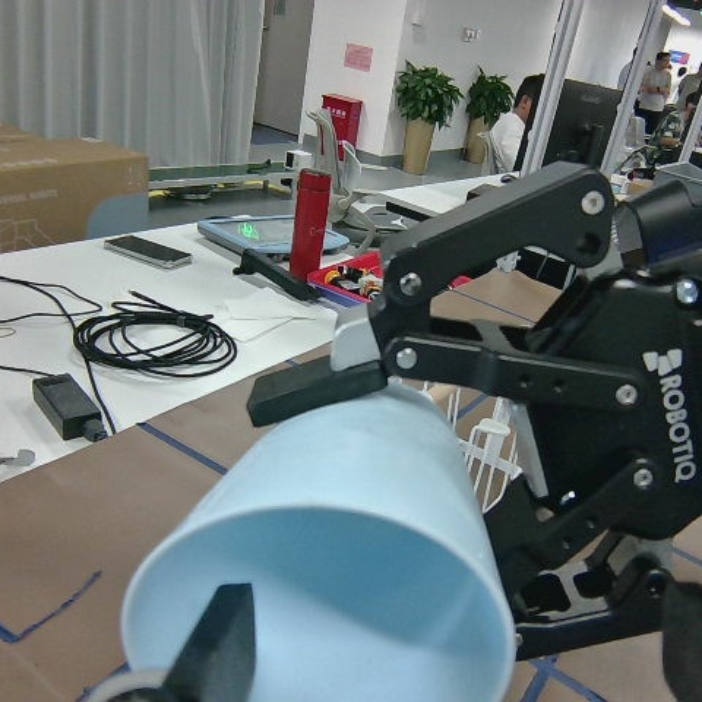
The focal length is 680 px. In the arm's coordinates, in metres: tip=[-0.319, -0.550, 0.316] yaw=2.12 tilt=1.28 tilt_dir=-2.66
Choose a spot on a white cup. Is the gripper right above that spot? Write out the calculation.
White cup: pixel (378, 496)
Where the gripper would land: (465, 597)
Error right in the image ≈ -0.026 m
Error up in the image ≈ -0.016 m, after correcting for the viewing angle (in raw pixels, the point is above the landing spot)
Image right, in the arm's axes = (cos(yaw), sin(yaw)) = (cos(2.12), sin(2.12)) = (-0.522, 0.853)
Image up, in the arm's axes = (-sin(yaw), cos(yaw)) = (-0.853, -0.522)
Move = error right × image right + error up × image up = -0.026 × (-0.522, 0.853) + (-0.016) × (-0.853, -0.522) = (0.027, -0.014) m
New position = tip + move = (-0.319, -0.550) + (0.027, -0.014) = (-0.292, -0.564) m
Length of the move = √(0.027² + (-0.014)²) = 0.030 m
Lined up (within 0.02 m)? 0.030 ≥ 0.02, so no
